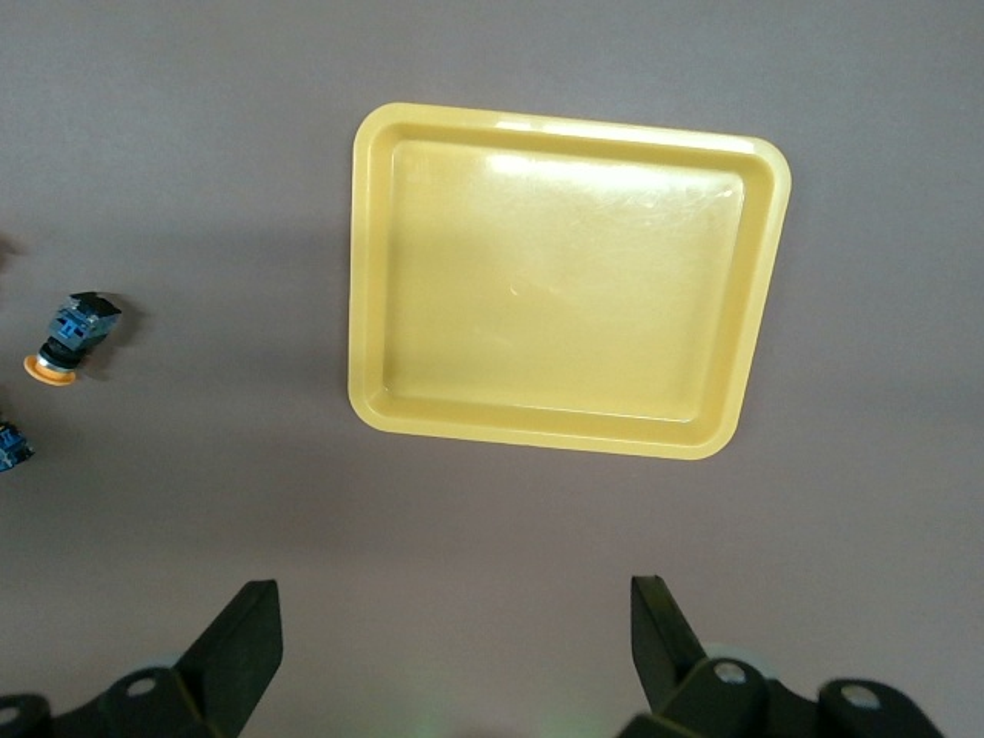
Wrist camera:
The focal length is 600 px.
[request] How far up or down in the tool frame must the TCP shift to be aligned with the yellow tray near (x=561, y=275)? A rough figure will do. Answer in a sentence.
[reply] Move 10 cm up.
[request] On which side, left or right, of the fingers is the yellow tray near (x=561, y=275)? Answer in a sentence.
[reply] For the yellow tray near (x=561, y=275), it's right.
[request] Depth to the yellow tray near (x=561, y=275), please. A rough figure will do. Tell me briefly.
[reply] About 50 cm from the camera.
